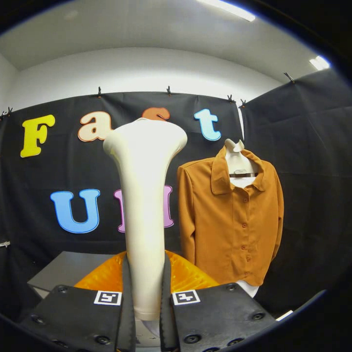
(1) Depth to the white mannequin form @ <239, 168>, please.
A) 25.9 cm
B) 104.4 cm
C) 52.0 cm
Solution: C
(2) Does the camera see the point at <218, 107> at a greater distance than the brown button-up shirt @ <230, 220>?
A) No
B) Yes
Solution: B
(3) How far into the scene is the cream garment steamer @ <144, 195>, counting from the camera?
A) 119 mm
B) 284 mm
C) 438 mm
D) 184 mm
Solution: A
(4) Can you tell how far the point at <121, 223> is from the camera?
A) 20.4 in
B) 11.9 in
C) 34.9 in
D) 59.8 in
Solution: C
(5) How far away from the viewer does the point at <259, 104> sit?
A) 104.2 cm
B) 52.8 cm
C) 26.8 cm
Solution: A
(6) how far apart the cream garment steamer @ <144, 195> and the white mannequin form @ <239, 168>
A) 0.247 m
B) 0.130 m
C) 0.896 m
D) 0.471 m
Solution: D
